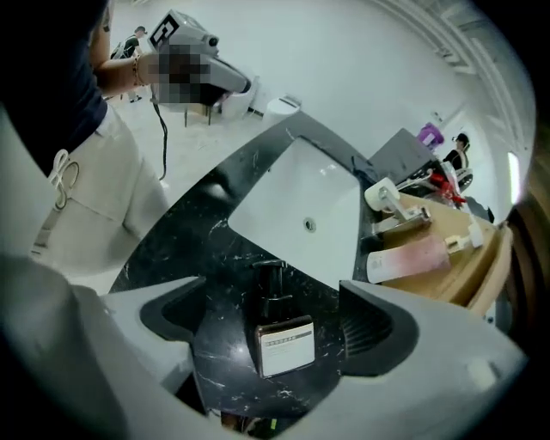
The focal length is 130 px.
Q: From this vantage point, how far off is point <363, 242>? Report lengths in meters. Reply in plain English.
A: From the look of it, point <363, 242> is 0.31 metres from the camera.
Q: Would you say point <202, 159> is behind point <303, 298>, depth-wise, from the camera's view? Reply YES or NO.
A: YES
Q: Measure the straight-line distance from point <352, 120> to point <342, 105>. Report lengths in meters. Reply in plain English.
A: Point <352, 120> and point <342, 105> sit about 0.29 metres from each other.
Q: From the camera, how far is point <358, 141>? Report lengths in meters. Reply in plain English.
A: Point <358, 141> appears at a camera distance of 1.73 metres.
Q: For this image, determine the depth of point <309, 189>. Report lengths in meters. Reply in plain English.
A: In this image, the depth of point <309, 189> is roughly 0.33 metres.
